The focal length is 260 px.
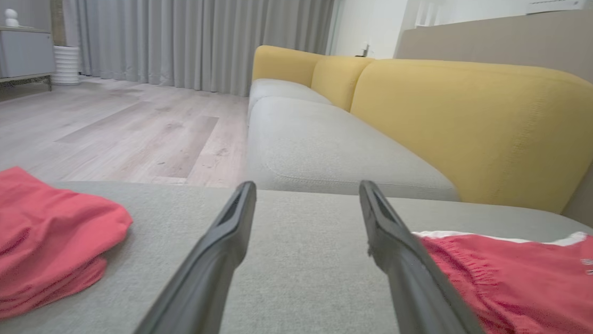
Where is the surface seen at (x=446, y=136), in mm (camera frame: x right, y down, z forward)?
(488, -99, 822)

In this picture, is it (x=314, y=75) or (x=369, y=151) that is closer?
(x=369, y=151)

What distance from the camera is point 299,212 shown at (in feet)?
1.203

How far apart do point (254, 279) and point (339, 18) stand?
3414 mm

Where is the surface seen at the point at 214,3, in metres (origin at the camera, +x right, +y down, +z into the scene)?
(-0.994, -1.983, 3.163)

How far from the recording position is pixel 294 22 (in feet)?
11.100

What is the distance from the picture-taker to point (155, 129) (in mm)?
1791

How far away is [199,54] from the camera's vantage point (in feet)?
10.997

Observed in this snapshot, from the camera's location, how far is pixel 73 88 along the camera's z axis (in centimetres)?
254.6

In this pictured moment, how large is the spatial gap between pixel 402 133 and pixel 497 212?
633 millimetres

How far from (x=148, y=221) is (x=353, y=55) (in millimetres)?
2620

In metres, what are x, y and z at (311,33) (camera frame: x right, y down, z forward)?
(0.198, -1.781, 3.468)

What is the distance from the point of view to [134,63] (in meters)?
3.276

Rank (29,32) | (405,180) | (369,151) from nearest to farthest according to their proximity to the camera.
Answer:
(405,180) < (369,151) < (29,32)

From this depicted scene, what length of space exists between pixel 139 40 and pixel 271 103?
2.849m

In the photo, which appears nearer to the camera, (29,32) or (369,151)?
(369,151)

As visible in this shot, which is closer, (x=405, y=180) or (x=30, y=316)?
(x=30, y=316)

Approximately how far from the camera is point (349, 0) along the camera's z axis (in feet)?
9.086

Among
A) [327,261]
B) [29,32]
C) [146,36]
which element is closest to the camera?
[327,261]

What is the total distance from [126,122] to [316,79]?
1648mm

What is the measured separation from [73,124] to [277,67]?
5.915ft

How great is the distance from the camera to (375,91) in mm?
1360

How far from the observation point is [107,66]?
323.6 cm
